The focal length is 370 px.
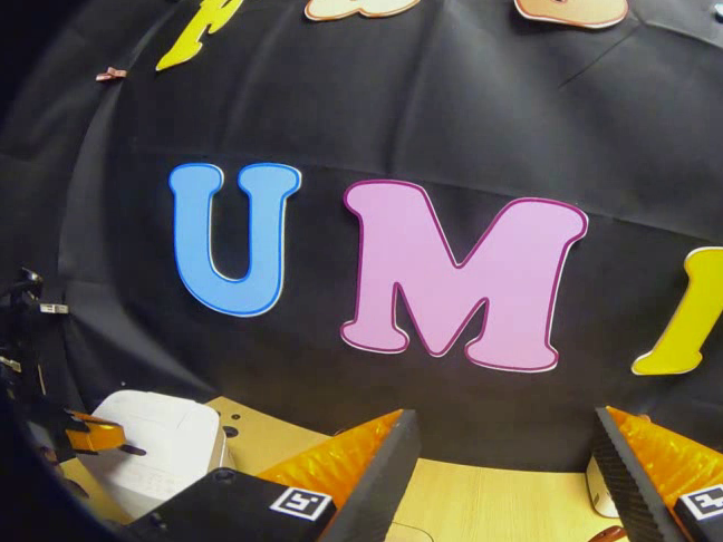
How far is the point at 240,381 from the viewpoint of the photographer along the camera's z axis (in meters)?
0.78

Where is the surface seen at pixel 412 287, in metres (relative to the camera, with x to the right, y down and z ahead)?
(0.075, 0.027, 0.527)

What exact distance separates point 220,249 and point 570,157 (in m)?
0.61

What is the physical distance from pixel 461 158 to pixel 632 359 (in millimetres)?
470

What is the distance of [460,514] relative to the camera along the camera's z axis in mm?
489

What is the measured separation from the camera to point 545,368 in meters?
0.50

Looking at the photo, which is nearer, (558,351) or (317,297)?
(558,351)

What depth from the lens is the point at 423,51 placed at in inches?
18.24

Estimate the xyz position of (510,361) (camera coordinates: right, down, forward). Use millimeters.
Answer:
(227, 168, 514)

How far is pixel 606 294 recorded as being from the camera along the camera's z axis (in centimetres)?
43.7

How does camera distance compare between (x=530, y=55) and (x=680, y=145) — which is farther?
(x=530, y=55)

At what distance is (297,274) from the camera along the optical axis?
593mm

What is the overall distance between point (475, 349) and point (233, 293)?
1.436 ft

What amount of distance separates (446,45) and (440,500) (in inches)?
35.37

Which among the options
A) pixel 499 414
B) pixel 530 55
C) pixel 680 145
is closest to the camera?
pixel 680 145

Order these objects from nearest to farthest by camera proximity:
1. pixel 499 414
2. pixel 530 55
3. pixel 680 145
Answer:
pixel 680 145 < pixel 530 55 < pixel 499 414

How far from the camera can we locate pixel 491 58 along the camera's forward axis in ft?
1.43

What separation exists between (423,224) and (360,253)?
107mm

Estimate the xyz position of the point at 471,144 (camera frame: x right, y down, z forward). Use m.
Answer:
(0.144, -0.204, 0.458)

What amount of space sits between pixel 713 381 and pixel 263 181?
0.91 metres

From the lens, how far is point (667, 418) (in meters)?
0.45

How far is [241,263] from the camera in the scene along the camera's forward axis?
24.53 inches
